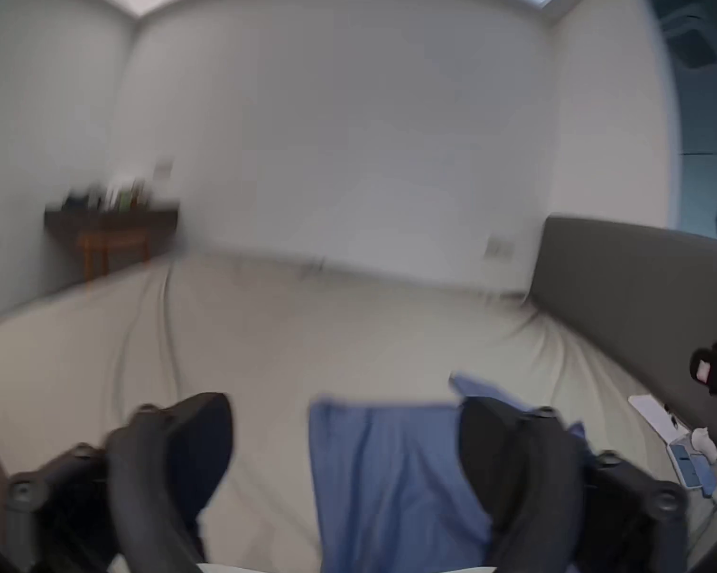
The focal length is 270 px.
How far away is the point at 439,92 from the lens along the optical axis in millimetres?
1195

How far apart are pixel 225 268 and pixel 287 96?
102.6 cm

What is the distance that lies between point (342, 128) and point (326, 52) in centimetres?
51.8

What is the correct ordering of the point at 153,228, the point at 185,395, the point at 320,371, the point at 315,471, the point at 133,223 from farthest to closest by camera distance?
1. the point at 153,228
2. the point at 133,223
3. the point at 320,371
4. the point at 185,395
5. the point at 315,471

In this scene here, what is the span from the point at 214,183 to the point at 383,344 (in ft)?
4.605

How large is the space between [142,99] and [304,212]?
65.78 inches

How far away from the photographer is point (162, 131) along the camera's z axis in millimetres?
1332

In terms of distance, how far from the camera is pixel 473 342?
2.702 feet

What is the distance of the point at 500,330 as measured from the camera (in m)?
0.953

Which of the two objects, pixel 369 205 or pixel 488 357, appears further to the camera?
pixel 369 205

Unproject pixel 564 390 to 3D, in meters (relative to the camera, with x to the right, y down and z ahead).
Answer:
(0.562, 0.290, 0.568)

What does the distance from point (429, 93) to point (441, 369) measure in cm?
139.3

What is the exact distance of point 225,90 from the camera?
124.8 cm

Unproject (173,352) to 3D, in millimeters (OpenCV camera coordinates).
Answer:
(-421, 158, 514)

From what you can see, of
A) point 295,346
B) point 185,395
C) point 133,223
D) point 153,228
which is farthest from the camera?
point 153,228

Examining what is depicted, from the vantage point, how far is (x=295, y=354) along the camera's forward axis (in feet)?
2.073

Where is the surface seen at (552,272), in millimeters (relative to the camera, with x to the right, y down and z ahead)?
(1024, -60, 1193)

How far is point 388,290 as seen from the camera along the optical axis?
1252 millimetres

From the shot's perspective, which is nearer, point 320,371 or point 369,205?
point 320,371

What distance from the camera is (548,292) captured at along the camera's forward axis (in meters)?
1.213

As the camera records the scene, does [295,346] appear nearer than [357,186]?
Yes

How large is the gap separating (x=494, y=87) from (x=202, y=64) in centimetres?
186.7

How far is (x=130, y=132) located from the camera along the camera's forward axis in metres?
1.337
